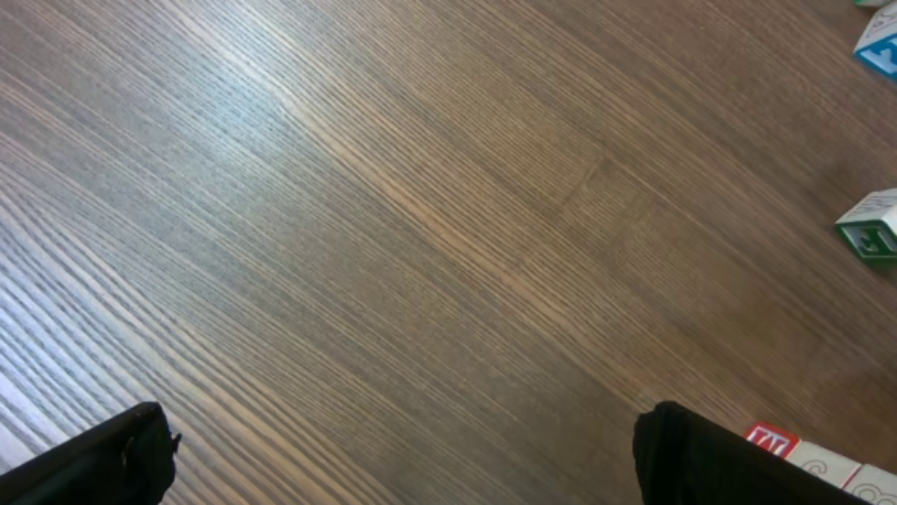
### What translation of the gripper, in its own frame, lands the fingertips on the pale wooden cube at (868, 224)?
0.253 meters to the right, 0.032 meters down, 0.181 meters forward

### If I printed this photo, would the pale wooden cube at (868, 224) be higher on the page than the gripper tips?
yes

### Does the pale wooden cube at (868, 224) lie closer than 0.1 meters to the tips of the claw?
no

